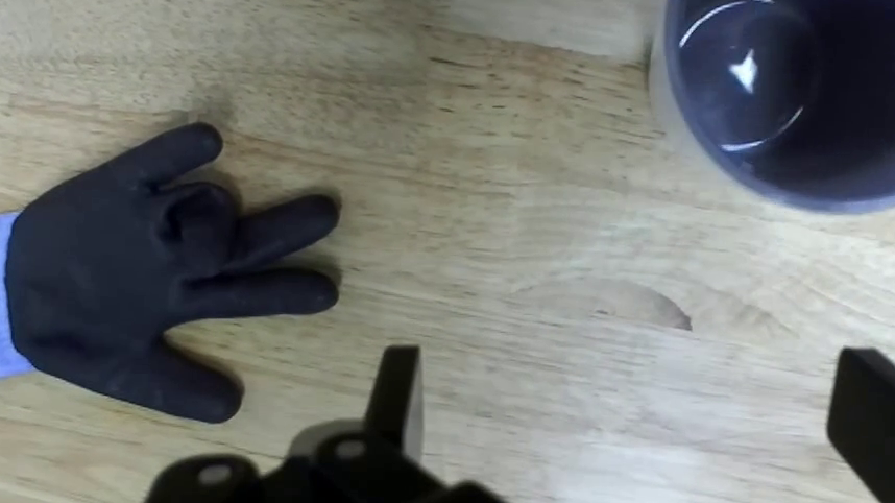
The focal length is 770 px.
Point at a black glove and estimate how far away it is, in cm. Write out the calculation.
Position in the image: (138, 257)
Endpoints: (96, 392), (220, 186)
Span in pixels = √((220 − 96)² + (392 − 186)²) = 240 px
Actual span ≈ 10.9 cm
Distance = focal length × actual span ÷ span in pixels = 770 × 10.9 ÷ 240 = 35.0 cm
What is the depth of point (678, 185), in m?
0.307
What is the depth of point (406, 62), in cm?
31.1
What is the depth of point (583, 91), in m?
0.304
